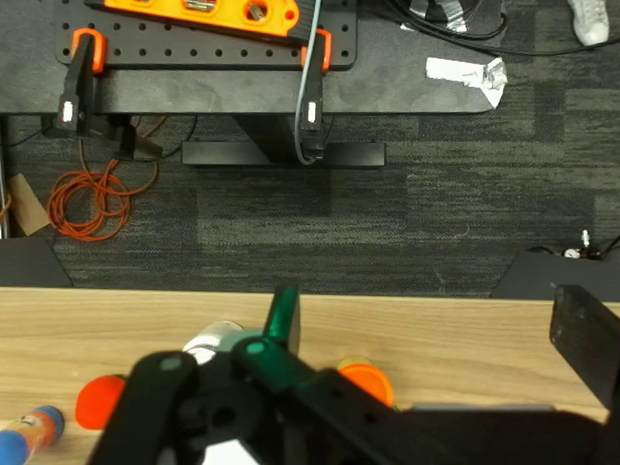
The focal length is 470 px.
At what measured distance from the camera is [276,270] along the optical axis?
1.50m

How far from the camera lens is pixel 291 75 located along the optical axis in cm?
50.3

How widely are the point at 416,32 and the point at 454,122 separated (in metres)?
1.04

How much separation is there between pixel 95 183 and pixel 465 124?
1.17 meters

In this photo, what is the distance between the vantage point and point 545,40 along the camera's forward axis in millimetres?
1451

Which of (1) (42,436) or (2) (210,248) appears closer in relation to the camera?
(1) (42,436)

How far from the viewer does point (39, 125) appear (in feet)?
5.02

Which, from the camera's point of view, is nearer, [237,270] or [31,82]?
[31,82]

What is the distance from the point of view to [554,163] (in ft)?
4.80

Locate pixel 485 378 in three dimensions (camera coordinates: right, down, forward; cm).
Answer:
(16.0, 13.3, 42.2)

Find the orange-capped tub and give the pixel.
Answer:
(369, 382)

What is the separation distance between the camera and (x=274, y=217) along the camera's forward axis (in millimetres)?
1501

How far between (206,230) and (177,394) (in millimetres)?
1444

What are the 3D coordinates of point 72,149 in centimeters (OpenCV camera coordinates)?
(-74.0, -25.9, 152.8)

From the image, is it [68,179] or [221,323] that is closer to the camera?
[221,323]

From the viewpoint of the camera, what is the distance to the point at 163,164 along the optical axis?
1.52 meters

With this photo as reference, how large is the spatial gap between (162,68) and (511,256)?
1.27 m

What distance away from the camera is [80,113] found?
476 millimetres
